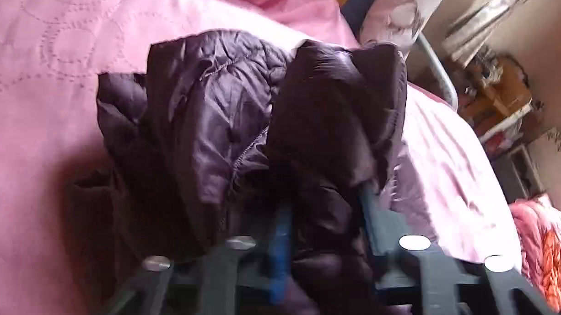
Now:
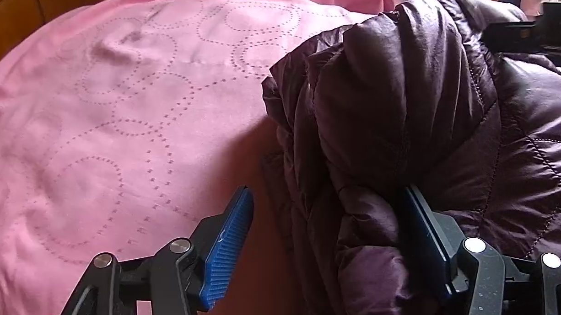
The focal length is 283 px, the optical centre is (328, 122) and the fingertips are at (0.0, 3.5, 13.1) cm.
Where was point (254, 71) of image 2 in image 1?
[58, 67]
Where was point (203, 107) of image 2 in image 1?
[7, 113]
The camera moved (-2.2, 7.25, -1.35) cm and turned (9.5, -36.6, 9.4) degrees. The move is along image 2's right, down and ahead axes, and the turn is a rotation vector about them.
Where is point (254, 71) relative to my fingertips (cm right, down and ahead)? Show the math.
Match in image 1: (58, 67)
Lens distortion: noticeable, but triangulation still works here
With the camera's turn undone = (58, 67) rotated by (-9.5, 36.6, -9.4) degrees = (293, 144)
Parallax in y = 144 - 71 = 73 px
Pixels from centre = 144 - 122 = 22 px
Depth = (focal length × move down - pixels from centre × move ahead) / parallax = (283 × 7.25 - 22 × (-1.35)) / 73 = (2051.75 - (-29.7)) / 73 = 2081.45 / 73 = 28.5 cm
Right of the camera ≈ -7.8 cm
Down from the camera ≈ -5.4 cm
Offset = (right, down, depth) - fingertips = (-7.8, -5.4, 28.5) - (0.0, 3.5, 13.1) = (-7.8, -8.9, 15.4) cm
Between the fingers? no
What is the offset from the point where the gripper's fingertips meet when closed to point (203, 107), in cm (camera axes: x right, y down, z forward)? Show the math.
Match in image 1: (7, 113)
Lens distortion: too large to triangulate
Depth by eye ≈ 25.4 cm
Right of the camera ≈ -12.0 cm
Down from the camera ≈ -1.5 cm
Offset = (right, down, depth) - fingertips = (-12.0, -1.5, 25.4) - (0.0, 3.5, 13.1) = (-12.0, -5.0, 12.3) cm
Between the fingers? no
